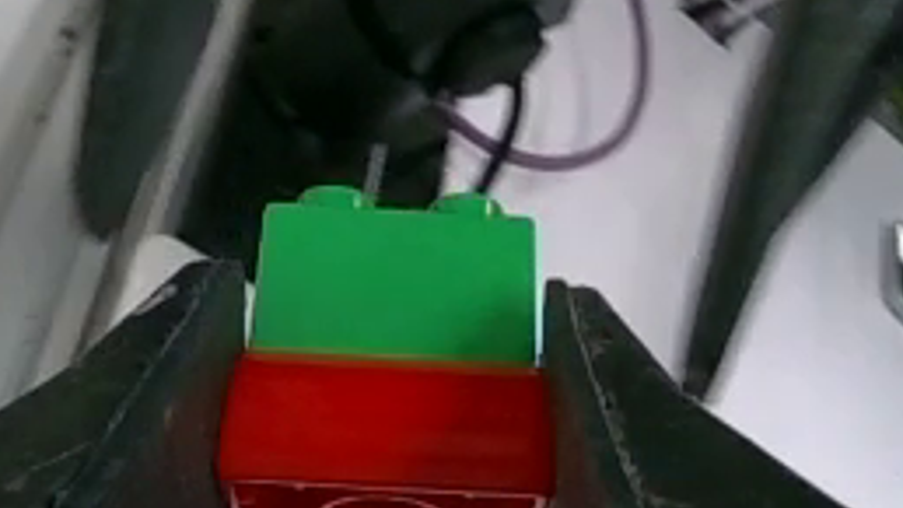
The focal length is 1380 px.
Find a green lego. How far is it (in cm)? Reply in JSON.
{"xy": [362, 282], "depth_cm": 14.7}
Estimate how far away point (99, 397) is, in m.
0.105
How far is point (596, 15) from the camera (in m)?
0.767
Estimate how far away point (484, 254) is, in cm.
15.0
